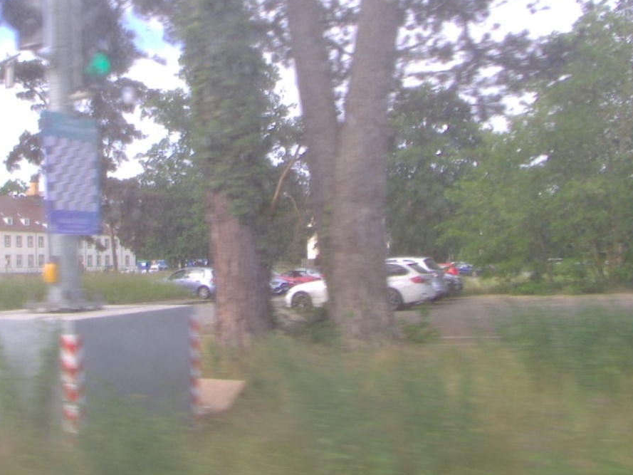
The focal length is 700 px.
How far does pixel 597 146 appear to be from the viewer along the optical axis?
2759 cm

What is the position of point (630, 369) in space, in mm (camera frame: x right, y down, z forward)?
(2563, 1064, 6220)

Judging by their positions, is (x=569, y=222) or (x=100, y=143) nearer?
(x=100, y=143)

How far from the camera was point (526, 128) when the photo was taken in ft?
83.6

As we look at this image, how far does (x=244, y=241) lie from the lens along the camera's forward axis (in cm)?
774

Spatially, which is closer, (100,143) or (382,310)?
(100,143)

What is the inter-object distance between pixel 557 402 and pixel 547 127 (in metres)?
22.8

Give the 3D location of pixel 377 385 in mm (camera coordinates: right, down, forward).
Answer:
(418, 1007, 5022)

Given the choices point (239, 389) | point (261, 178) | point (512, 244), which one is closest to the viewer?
point (239, 389)

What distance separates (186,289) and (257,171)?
2451 centimetres

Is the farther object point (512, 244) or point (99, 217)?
point (512, 244)

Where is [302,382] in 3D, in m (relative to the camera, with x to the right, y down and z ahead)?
(-0.10, 0.92, 4.62)

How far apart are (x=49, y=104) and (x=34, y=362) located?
1848mm

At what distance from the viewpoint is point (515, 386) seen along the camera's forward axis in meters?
5.73

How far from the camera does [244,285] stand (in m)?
7.72

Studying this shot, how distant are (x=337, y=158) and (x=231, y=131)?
4.71 ft

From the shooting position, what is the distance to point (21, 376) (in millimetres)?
4146

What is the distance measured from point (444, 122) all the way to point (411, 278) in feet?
23.8

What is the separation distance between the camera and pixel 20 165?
125 ft

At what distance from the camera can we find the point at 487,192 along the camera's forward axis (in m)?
29.6

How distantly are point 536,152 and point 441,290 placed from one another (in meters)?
6.00

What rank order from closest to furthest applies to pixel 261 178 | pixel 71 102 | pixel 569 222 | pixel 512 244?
1. pixel 71 102
2. pixel 261 178
3. pixel 569 222
4. pixel 512 244

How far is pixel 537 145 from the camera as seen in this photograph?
96.2 ft
